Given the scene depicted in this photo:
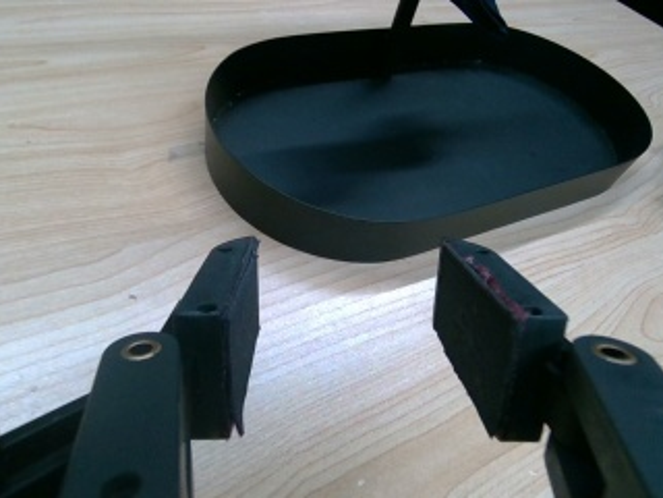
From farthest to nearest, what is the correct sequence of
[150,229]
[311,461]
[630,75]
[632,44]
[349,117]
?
[632,44] > [630,75] > [349,117] > [150,229] > [311,461]

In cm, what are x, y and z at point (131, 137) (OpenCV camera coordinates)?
(-10.6, -5.9, 23.2)

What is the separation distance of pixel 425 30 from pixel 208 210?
0.218 meters

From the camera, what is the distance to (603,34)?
478 mm

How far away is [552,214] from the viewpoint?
0.271 m

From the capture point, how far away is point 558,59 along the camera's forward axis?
0.353m

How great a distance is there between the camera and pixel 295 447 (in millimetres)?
157

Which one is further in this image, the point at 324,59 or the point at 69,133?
the point at 324,59

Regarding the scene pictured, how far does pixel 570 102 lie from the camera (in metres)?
0.359

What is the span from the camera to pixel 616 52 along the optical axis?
1.485ft

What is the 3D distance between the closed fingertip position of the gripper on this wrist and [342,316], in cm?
8.3

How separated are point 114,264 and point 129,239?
0.014m

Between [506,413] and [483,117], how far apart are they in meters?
0.279

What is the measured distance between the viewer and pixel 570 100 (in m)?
0.359

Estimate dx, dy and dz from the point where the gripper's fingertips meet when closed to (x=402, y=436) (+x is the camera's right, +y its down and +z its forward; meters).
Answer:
(0.024, 0.062, 0.055)

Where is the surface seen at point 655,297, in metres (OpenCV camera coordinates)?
(0.171, 0.026, 0.246)

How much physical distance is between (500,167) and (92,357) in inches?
9.70

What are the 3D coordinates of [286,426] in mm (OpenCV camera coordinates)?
(-16, 64, 161)

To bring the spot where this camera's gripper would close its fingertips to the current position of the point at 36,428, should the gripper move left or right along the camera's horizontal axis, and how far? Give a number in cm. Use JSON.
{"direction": "left", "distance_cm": 4.3}

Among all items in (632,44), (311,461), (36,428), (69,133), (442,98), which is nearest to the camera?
(36,428)

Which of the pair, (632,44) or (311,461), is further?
(632,44)

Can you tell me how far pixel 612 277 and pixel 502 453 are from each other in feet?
0.425

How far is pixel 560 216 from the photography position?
0.887ft

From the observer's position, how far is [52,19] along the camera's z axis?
28.3 centimetres

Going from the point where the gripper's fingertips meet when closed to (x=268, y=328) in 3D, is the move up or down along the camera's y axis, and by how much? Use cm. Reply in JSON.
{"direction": "down", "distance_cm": 2.5}

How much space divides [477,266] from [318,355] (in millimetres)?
105

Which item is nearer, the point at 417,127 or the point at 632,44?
the point at 417,127
